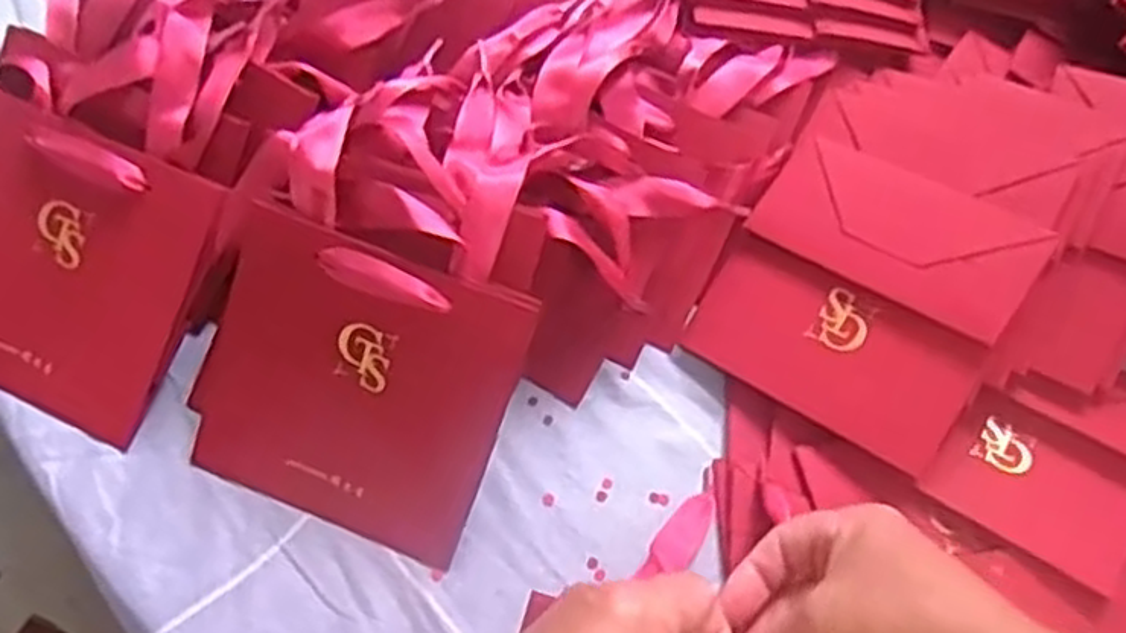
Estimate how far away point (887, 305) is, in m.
0.51
